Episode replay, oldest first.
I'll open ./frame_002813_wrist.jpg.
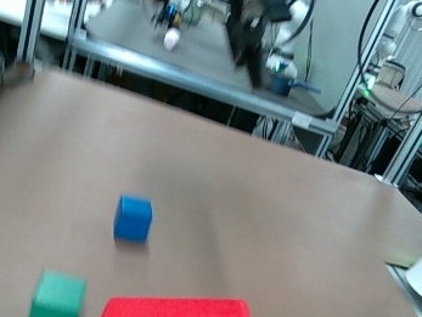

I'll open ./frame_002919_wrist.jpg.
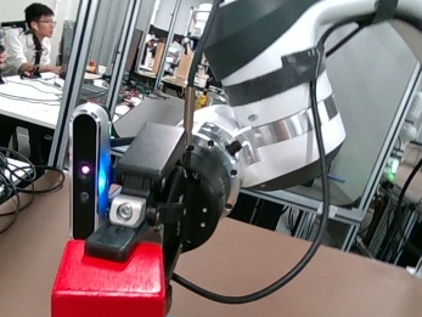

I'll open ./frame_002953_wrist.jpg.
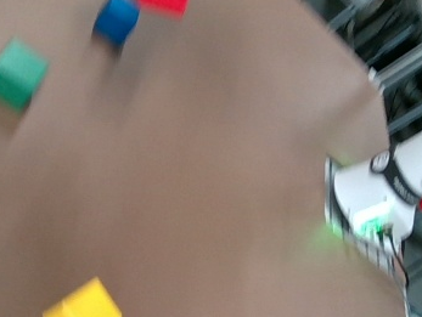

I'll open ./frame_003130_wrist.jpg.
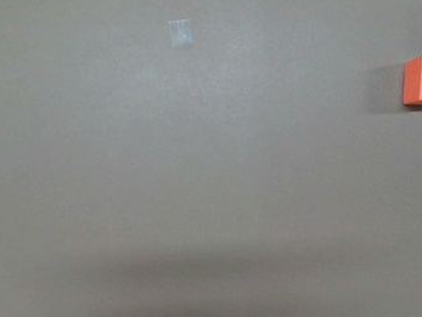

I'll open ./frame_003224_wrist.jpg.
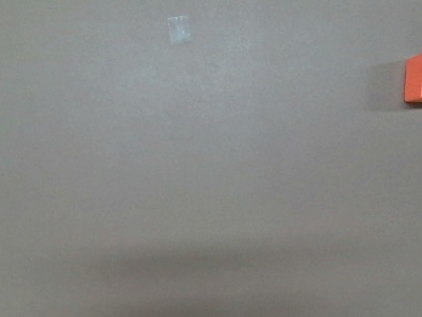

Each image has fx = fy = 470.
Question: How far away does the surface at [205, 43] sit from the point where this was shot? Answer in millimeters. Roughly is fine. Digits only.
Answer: 565

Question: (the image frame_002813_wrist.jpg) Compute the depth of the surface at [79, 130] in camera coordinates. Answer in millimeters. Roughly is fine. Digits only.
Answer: 1096

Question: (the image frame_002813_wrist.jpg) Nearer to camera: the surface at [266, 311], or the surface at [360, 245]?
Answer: surface at [266, 311]

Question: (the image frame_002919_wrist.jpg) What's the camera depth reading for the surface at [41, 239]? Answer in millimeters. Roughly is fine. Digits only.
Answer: 979

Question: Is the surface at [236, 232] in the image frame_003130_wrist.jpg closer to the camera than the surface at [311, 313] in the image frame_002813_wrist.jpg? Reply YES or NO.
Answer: YES

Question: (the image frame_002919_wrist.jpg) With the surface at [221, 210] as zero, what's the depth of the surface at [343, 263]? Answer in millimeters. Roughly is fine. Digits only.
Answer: 971

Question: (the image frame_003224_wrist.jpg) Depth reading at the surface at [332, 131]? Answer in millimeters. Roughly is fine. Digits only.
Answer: 568

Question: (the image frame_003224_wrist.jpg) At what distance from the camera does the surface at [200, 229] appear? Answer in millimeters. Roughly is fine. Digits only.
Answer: 570

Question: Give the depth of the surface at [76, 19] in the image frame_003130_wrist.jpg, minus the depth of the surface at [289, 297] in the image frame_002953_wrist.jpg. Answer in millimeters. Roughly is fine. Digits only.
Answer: -180

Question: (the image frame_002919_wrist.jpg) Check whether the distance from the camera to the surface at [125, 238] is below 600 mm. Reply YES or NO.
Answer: YES

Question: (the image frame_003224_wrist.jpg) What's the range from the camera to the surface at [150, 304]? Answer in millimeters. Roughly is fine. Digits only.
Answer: 573

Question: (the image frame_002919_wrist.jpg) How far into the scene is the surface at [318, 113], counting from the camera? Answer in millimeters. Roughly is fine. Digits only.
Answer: 470

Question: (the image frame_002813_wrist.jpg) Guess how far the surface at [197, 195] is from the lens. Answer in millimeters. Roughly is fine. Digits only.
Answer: 989

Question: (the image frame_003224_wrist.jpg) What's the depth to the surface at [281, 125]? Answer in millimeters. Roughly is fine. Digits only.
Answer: 567

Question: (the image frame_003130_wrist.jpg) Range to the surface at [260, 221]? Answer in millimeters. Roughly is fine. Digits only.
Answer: 576

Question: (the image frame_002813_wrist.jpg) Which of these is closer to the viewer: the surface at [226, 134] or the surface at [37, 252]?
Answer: surface at [37, 252]

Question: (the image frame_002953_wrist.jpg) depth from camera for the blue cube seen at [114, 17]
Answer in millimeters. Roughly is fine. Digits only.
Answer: 746

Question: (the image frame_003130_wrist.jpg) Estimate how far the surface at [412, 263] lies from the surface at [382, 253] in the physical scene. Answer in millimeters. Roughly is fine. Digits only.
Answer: 41

